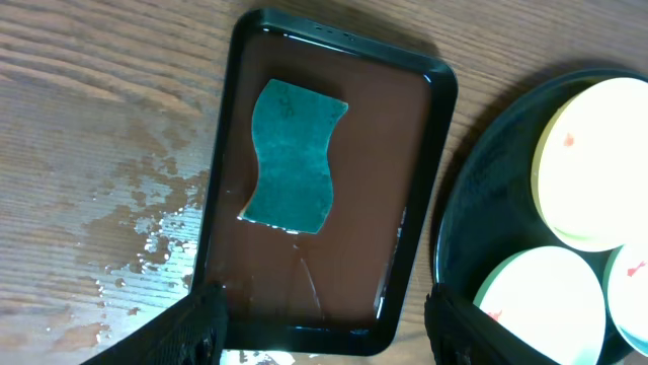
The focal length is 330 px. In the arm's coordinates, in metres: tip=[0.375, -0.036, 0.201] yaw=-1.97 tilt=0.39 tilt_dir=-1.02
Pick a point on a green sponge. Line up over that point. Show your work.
Green sponge: at (298, 115)
Spot straight below the gripper: (273, 192)
Error right in the picture ≈ 0.020 m
Error up in the picture ≈ 0.063 m
Picture right, in the arm's axes = (cos(yaw), sin(yaw)) = (cos(-1.97), sin(-1.97)) = (-0.389, -0.921)
Picture up, in the arm's axes = (-sin(yaw), cos(yaw)) = (0.921, -0.389)
Move = error right × picture right + error up × picture up = 0.020 × (-0.389, -0.921) + 0.063 × (0.921, -0.389) = (0.050, -0.043) m
Goal = tip + move = (0.375, -0.036) + (0.050, -0.043) = (0.425, -0.079) m
Distance to move = √(0.050² + (-0.043)²) = 0.066 m
Already lined up (within 0.02 m)? 0.066 ≥ 0.02, so no
